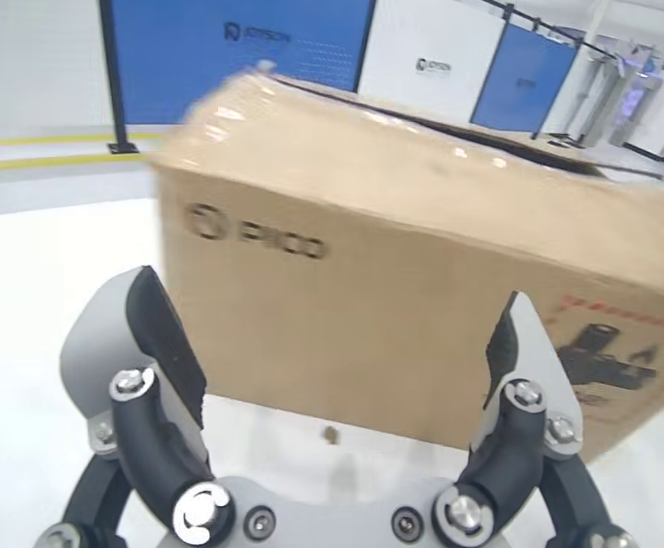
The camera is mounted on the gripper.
So which is further, point [41, 171] or point [358, 478]?
point [41, 171]
Estimate the camera's range to point [358, 20].
2.2m
How far is point [92, 242] from me, looking through this camera?
0.3m
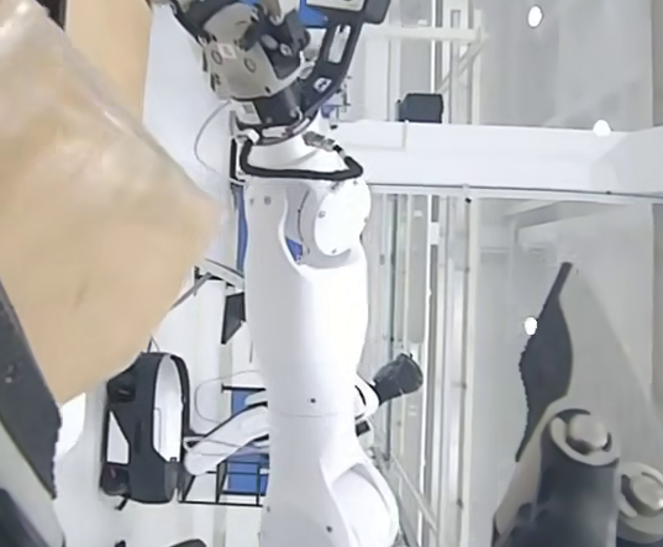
So which is further, point [271, 45] or point [530, 184]?
point [530, 184]
Estimate the camera's range to point [524, 145].
7.2m
How far is point [106, 445] from me, looking through this camera?
2.8m
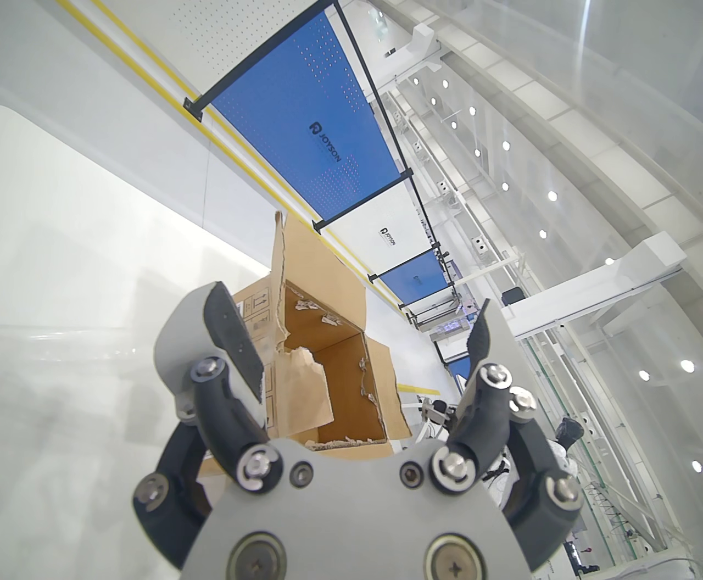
So which is further, point [558, 187] or point [411, 371]?
point [558, 187]
Estimate the camera's range to point [433, 101].
8.7m
How far is point [77, 232] from me, looking through this camera?
0.3m
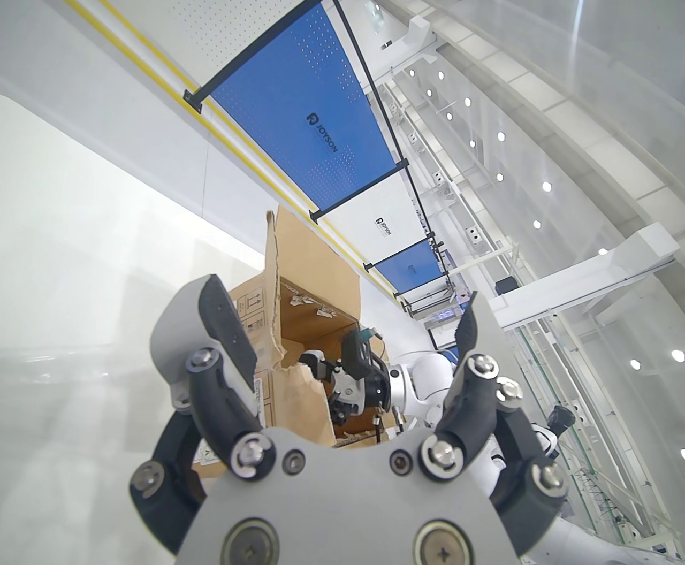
So which is further, point [453, 218] or point [139, 53]?
point [453, 218]
Estimate the camera's range to point [422, 302].
6.0m
How far is point [197, 148] from me, looking through this camera?
1.6m
